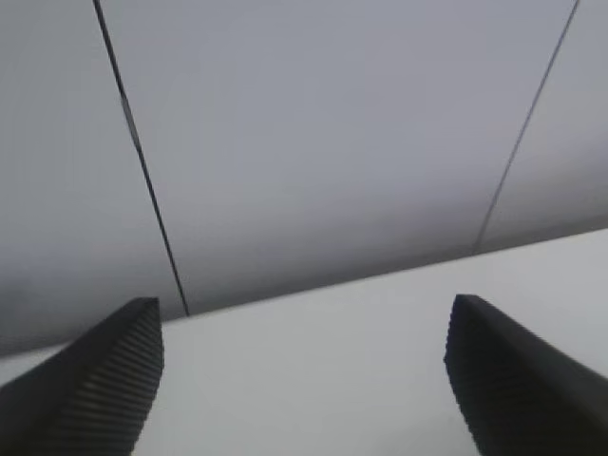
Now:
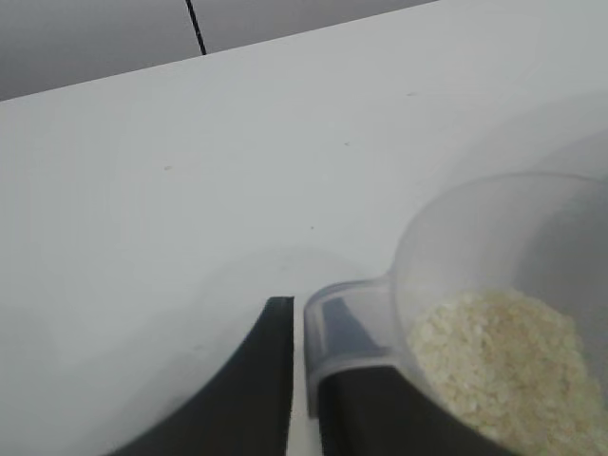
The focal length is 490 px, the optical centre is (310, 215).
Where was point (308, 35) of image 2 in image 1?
[256, 310]
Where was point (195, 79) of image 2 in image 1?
[171, 351]
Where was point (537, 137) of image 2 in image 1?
out of view
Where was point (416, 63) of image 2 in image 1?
[329, 360]
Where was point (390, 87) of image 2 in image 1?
[310, 386]
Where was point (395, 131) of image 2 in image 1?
[310, 437]
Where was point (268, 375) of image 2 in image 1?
on the gripper
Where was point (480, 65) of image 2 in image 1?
[370, 371]
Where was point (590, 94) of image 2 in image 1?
[432, 417]
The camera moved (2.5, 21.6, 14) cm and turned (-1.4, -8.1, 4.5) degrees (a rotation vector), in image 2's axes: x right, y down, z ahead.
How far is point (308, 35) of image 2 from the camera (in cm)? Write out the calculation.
Same point in image 1: (256, 310)
Lens distortion: small
Without the rotation = (256, 310) rotated by (1.4, 8.1, -4.5) degrees = (333, 298)
Parallax in y = 298 - 35 = 263 px
Pixels from centre = 298 - 215 = 83 px
Depth = (focal length * move down - pixels from centre * move ahead) / parallax = (490 * 21.6 - 83 * 14) / 263 = (10584 - 1162) / 263 = 9422 / 263 = 35.8 cm
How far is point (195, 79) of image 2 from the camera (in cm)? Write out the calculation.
Same point in image 1: (171, 351)
Lens distortion: small
Without the rotation = (171, 351) rotated by (1.4, 8.1, -4.5) degrees = (254, 342)
Parallax in y = 342 - 79 = 263 px
Pixels from centre = 342 - 215 = 127 px
Depth = (focal length * move down - pixels from centre * move ahead) / parallax = (490 * 21.6 - 127 * 14) / 263 = (10584 - 1778) / 263 = 8806 / 263 = 33.5 cm
